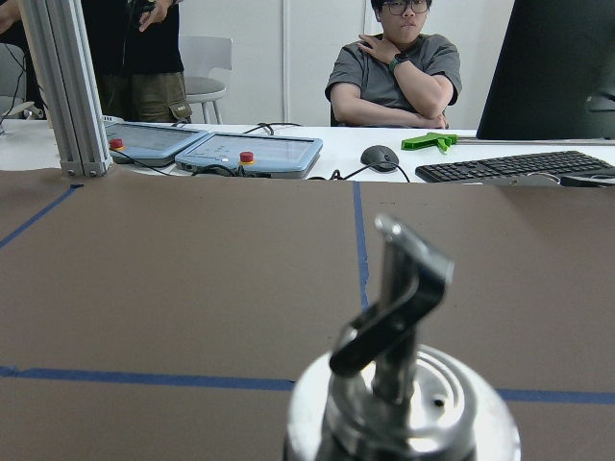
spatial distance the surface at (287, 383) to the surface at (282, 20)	231 cm
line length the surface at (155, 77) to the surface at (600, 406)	159 cm
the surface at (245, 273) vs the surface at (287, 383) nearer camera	the surface at (287, 383)
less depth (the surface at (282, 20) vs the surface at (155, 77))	the surface at (155, 77)
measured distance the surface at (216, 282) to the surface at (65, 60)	38 cm
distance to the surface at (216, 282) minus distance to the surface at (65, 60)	-15 cm
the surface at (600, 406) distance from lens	31 cm
